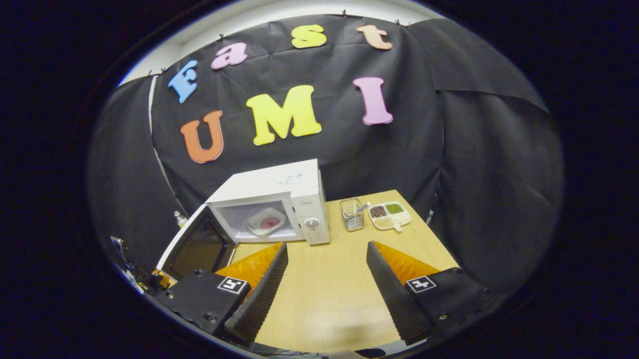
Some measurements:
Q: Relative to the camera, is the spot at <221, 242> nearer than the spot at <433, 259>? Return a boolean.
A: false
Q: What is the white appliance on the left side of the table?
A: A microwave
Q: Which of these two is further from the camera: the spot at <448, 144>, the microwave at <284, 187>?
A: the spot at <448, 144>
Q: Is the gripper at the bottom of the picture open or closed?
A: The gripper is open.
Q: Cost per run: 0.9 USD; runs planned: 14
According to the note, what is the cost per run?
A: 0.9 USD
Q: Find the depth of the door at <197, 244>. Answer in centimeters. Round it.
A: 36 centimeters
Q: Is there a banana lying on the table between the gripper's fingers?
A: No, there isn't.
